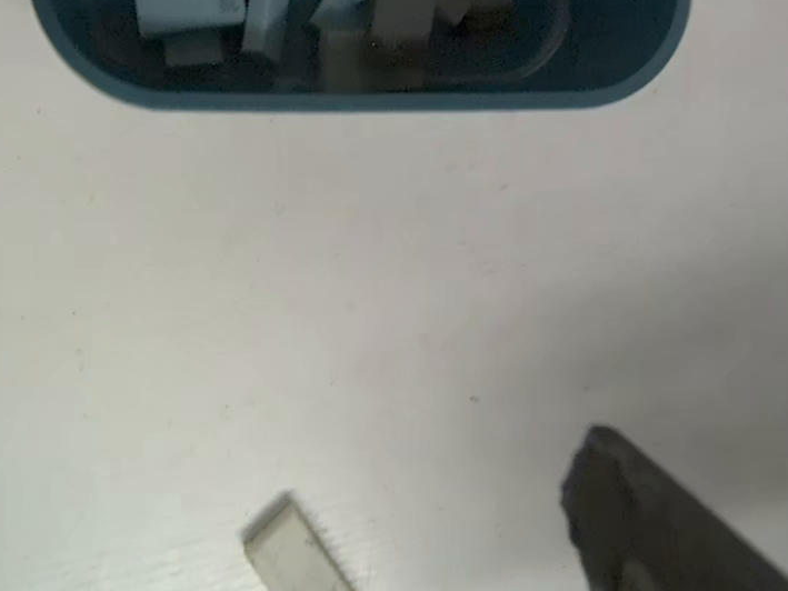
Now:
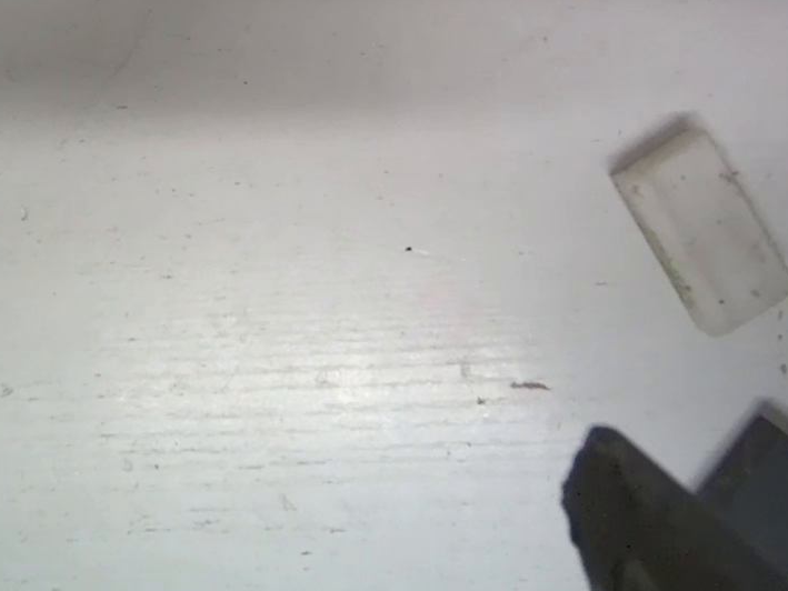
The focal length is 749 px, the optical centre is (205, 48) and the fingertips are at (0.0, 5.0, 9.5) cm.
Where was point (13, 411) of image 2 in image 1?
out of view
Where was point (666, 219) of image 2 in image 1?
[274, 577]
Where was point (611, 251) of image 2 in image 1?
out of view
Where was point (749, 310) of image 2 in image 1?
out of view
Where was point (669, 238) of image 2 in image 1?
[279, 590]
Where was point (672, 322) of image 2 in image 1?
out of view
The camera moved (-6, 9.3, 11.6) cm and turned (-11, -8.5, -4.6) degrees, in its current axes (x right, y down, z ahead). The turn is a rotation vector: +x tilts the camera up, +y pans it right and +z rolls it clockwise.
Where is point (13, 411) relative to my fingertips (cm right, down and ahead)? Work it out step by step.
Same point in image 1: out of view, so can't triangulate
Depth ≈ 21.1 cm
Right of the camera ≈ -5.4 cm
Down from the camera ≈ 9.6 cm
Offset = (right, down, depth) − fingertips = (-5.4, 9.6, 21.1) − (0.0, 5.0, 9.5) = (-5.4, 4.6, 11.6) cm
Would the fingertips close on that exact spot? no
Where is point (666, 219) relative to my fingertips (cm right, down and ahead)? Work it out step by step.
Same point in image 1: (274, 577)
Lens distortion: small
With the camera's turn undone = (274, 577) rotated by (11, 8.5, 4.6) degrees = (341, 400)
Parallax in x = 341 − 666 = -325 px
Pixels from centre = 341 − 205 = 136 px
Depth = (focal length × move right − pixels from centre × move ahead) / parallax = (749 × (-6) − 136 × 11.6) / (-325) = (-4494 − 1577.6) / (-325) = -6071.6 / (-325) = 18.7 cm
Right of the camera ≈ 11.5 cm
Down from the camera ≈ 4.0 cm
Offset = (right, down, depth) − fingertips = (11.5, 4.0, 18.7) − (0.0, 5.0, 9.5) = (11.5, -1.0, 9.2) cm
Would the fingertips close on that exact spot? no
